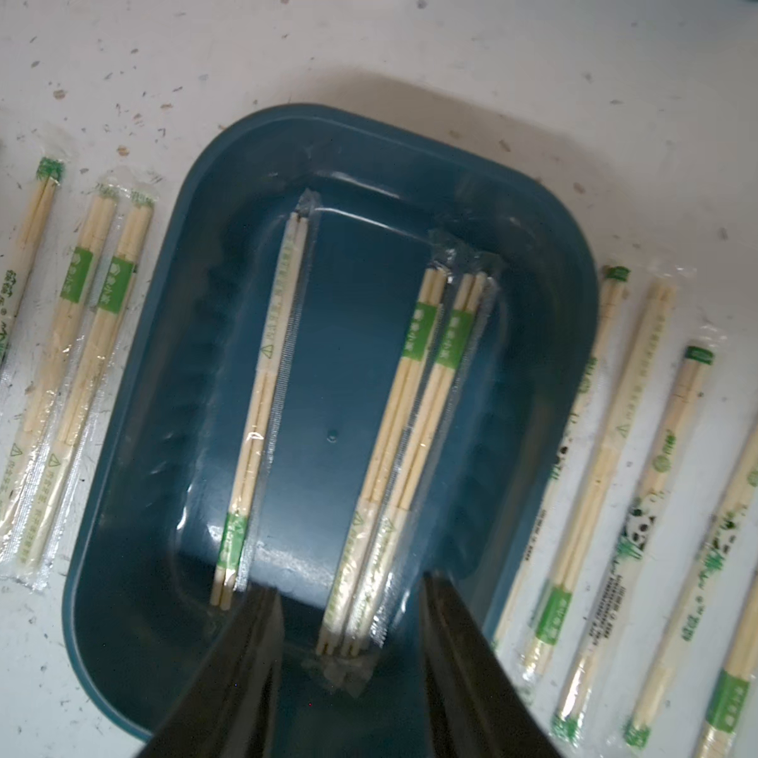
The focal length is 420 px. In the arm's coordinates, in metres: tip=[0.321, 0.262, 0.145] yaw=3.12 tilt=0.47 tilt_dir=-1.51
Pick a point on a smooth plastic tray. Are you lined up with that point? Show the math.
Smooth plastic tray: at (398, 185)
Spot straight below the gripper: (354, 476)
Gap right in the image ≈ 0.019 m
Gap up in the image ≈ 0.130 m
Image right, in the arm's axes = (cos(yaw), sin(yaw)) = (cos(3.12), sin(3.12)) = (-1.000, 0.022)
Image up, in the arm's axes = (-sin(yaw), cos(yaw)) = (-0.022, -1.000)
Move = gap right · image right + gap up · image up = 0.019 · (-1.000, 0.022) + 0.130 · (-0.022, -1.000) = (-0.022, -0.130) m
Goal = tip + move = (0.321, 0.262) + (-0.022, -0.130) = (0.299, 0.132) m
Length of the move = √((-0.022)² + (-0.130)²) = 0.132 m
Lined up (within 0.02 m)? 0.132 ≥ 0.02, so no
